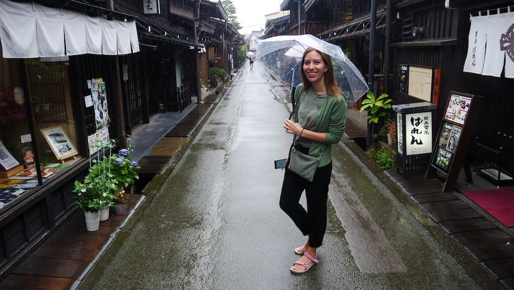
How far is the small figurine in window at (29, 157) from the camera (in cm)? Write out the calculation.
Endpoints: (27, 147), (29, 167)
True size ~ 31.2 cm
Size in pixels = sqrt((29 - 27)**2 + (167 - 147)**2) = 20 px
Focal length ~ 380 px
Depth = focal length * true size / size in pixels = 380 * 31.2 / 20 = 592.8 cm
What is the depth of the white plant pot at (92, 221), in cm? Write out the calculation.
Endpoints: (92, 212), (92, 231)
True size ~ 28.5 cm
Size in pixels = 231 - 212 = 19 px
Depth = focal length * true size / size in pixels = 380 * 28.5 / 19 = 570.0 cm
